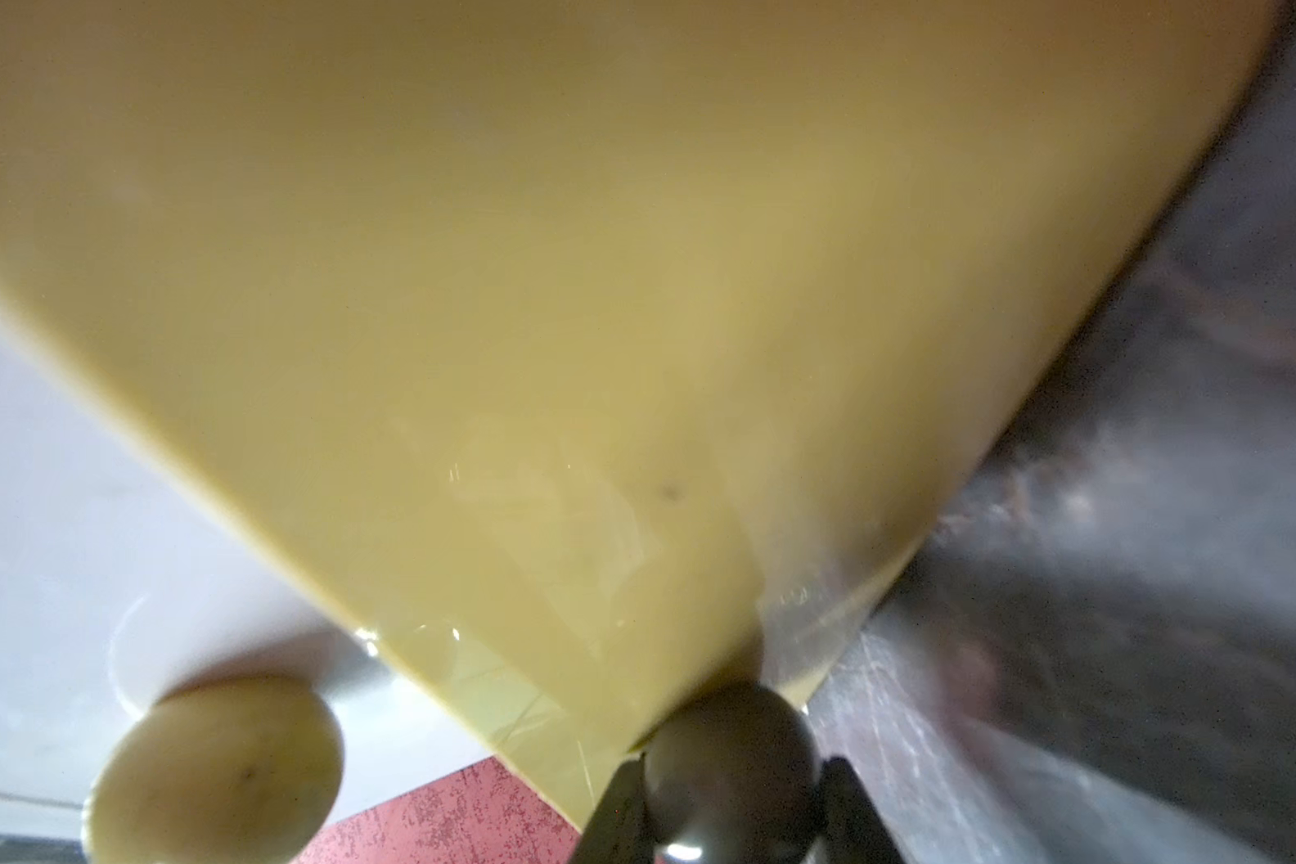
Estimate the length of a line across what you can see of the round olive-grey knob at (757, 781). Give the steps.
Real size ≈ 2.6 cm
Edges: (652, 830), (816, 755)
Size in pixels = √((816 - 652)² + (830 - 755)²) = 180 px
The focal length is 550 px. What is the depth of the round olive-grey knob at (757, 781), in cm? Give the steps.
Depth = focal length × real size / size in pixels = 550 × 2.6 / 180 = 7.9 cm
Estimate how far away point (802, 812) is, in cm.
7.9
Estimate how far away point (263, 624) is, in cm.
7.4
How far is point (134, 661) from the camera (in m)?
0.07
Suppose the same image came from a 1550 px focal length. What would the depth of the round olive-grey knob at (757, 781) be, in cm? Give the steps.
Depth = focal length × real size / size in pixels = 1550 × 2.6 / 180 = 22.4 cm
